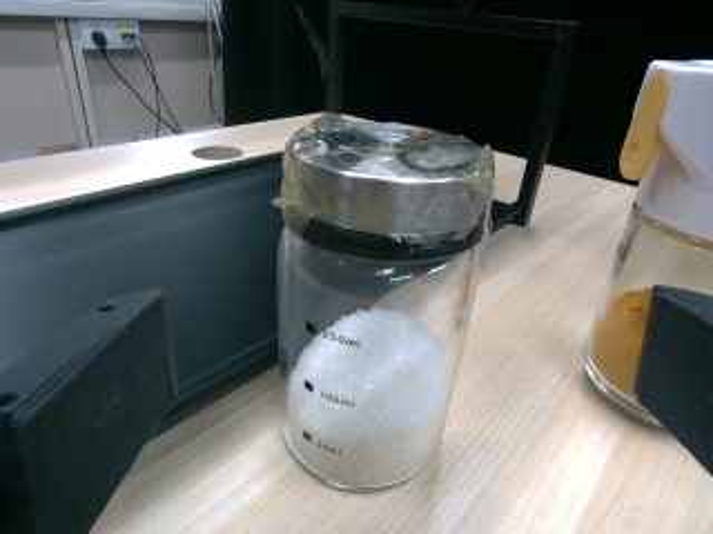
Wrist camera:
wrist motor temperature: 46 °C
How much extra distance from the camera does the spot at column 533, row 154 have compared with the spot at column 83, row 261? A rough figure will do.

0.08 m more distance.

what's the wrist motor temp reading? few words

46 °C

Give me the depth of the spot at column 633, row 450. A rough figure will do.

It's 0.18 m away.

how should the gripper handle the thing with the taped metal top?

Grip the glass body gently and keep it upright, since it could break or spill.

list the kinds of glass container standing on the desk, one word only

jars

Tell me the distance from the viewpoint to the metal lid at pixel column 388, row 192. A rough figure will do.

Maybe 0.11 m.

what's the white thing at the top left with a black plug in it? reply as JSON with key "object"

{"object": "power outlet"}

